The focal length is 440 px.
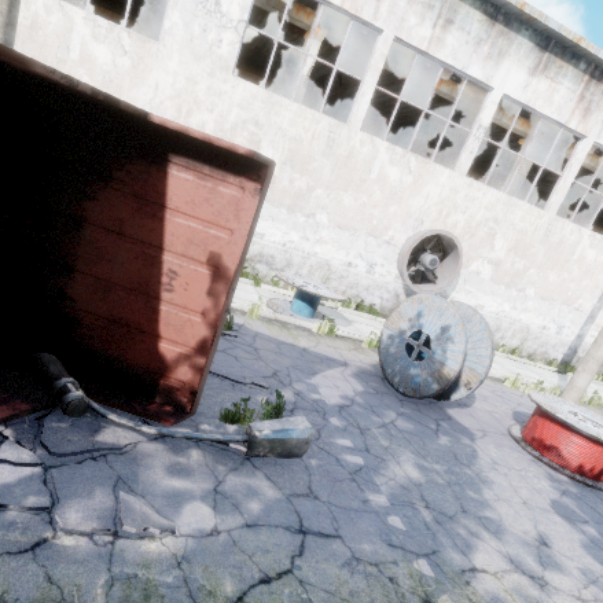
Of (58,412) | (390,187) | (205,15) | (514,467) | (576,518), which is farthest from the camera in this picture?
(390,187)

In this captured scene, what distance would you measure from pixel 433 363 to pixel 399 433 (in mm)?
1904

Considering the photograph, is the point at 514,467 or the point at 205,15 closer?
the point at 514,467

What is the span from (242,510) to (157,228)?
3015 mm

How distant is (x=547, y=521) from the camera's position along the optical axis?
6109 mm

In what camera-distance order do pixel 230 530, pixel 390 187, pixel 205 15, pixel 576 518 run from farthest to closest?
pixel 390 187 → pixel 205 15 → pixel 576 518 → pixel 230 530

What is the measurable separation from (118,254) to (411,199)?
40.0 feet

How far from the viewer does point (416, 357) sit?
361 inches

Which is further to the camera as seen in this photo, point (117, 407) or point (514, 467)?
point (514, 467)

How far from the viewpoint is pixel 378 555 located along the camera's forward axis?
4.17m

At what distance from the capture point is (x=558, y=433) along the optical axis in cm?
828

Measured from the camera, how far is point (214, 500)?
4.05m

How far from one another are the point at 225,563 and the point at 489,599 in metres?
2.66

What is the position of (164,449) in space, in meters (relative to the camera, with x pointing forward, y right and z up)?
(4.50, -1.48, -1.60)

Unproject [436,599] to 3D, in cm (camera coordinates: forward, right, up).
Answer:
(390, 122, -274)

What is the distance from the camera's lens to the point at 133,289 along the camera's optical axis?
480 cm

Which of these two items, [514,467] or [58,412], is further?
[514,467]

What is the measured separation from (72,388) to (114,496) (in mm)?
1406

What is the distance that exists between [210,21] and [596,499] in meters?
13.8

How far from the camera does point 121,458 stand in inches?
163

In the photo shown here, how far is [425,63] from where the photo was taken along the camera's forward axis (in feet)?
67.8

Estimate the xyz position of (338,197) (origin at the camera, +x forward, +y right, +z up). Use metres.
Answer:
(14.48, 1.11, 3.25)

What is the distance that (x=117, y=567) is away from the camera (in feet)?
9.83
